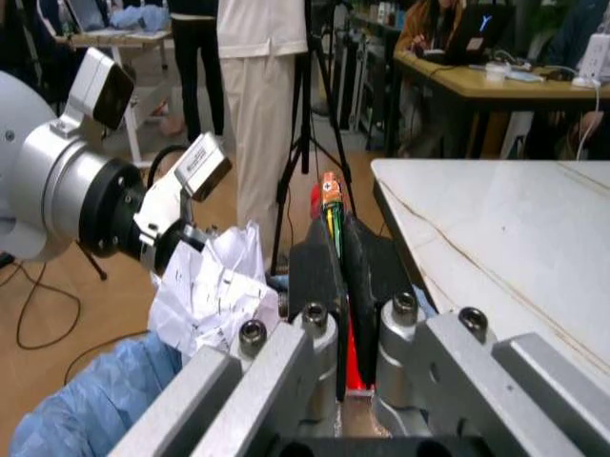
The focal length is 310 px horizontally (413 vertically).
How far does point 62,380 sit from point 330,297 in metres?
1.426

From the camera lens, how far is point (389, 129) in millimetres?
2275

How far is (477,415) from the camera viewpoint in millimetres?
60

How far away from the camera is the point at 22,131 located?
236 mm

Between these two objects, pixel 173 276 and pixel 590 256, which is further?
pixel 590 256

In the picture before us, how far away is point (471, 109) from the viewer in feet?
4.310

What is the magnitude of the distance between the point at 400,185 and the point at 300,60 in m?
0.711

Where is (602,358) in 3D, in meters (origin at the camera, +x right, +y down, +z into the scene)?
(0.291, 0.092, 0.296)

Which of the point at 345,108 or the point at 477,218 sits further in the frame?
the point at 345,108

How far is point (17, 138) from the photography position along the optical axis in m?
0.234

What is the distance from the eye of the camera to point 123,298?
1.419 metres

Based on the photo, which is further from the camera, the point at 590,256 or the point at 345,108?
the point at 345,108

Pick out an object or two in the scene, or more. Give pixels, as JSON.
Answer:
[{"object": "thin orange-tipped wrapper", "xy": [330, 195]}]

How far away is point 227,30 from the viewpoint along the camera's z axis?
39.68 inches

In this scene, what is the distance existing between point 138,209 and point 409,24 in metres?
2.311

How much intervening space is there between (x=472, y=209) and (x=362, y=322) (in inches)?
19.01

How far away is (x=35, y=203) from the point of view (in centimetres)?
23.8

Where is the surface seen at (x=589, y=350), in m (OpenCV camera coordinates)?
(0.284, 0.088, 0.302)
